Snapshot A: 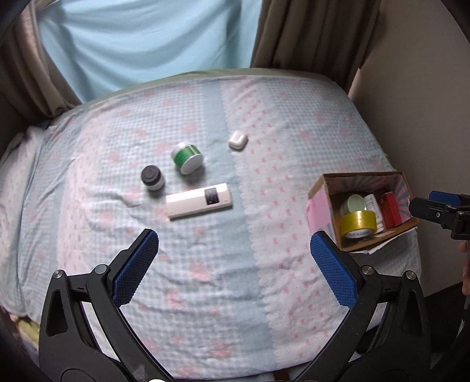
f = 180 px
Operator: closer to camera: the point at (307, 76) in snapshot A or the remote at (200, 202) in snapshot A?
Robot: remote at (200, 202) in snapshot A
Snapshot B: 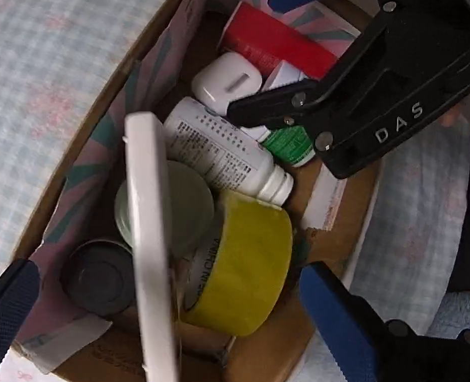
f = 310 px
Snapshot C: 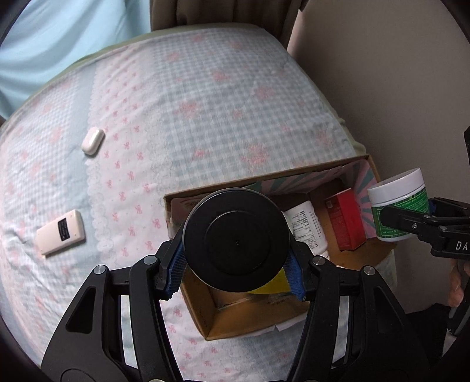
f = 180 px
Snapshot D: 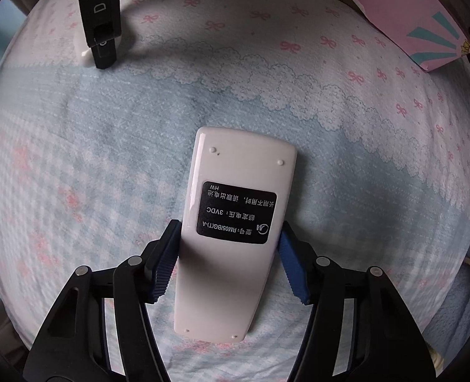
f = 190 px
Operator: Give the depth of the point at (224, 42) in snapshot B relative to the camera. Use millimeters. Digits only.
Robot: 248
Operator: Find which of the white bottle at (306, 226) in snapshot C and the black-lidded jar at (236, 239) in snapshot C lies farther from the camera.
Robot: white bottle
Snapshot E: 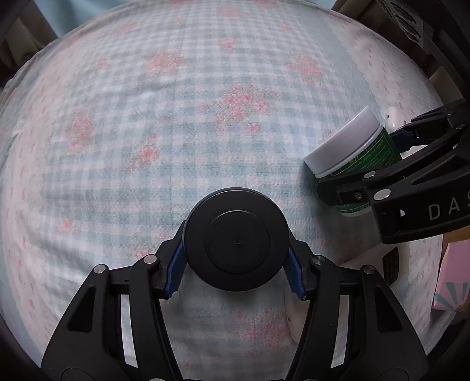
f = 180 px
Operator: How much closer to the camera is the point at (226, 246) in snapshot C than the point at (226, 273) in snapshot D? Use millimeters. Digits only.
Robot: 27
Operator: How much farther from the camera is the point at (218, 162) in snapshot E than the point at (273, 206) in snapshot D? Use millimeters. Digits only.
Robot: 38
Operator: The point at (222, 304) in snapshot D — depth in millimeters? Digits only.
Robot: 106
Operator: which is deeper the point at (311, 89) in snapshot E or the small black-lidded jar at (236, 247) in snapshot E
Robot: point at (311, 89) in snapshot E
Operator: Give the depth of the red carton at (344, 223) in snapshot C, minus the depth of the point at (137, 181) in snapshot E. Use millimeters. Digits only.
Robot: 134
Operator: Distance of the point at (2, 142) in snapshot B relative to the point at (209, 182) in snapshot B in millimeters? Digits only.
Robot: 181
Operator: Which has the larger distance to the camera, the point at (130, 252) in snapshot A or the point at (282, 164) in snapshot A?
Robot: point at (282, 164) in snapshot A
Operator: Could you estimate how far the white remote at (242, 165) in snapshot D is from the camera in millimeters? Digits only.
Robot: 95
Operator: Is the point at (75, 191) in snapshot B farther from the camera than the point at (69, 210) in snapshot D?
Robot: yes
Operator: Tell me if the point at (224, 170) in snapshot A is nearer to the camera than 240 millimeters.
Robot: no
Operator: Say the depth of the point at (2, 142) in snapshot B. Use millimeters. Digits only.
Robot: 208
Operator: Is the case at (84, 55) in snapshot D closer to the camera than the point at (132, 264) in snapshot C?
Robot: yes
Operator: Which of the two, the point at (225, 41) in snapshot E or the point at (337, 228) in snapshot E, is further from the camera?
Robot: point at (225, 41) in snapshot E
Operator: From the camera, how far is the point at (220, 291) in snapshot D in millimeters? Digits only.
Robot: 104
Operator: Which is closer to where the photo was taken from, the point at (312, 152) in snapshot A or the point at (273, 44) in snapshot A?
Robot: point at (312, 152) in snapshot A
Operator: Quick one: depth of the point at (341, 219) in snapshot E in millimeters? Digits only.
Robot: 137
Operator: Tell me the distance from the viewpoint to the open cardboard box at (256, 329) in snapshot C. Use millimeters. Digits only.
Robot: 149
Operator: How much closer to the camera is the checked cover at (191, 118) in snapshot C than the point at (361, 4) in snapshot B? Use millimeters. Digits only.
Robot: 146
